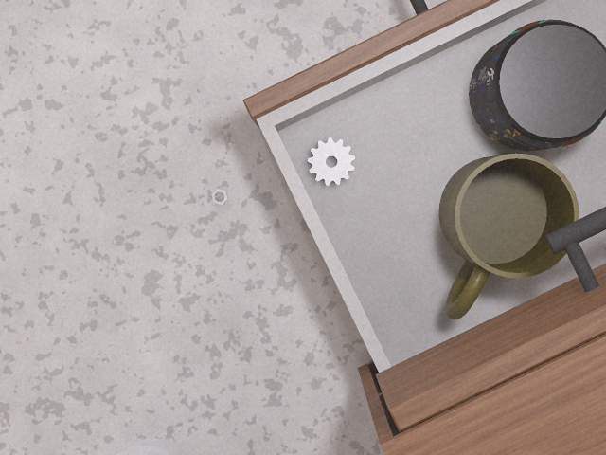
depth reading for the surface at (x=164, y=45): 0.996 m.
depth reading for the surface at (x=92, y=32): 0.995 m.
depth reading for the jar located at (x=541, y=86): 0.866 m.
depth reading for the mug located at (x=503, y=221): 0.985 m.
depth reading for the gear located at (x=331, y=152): 0.973 m.
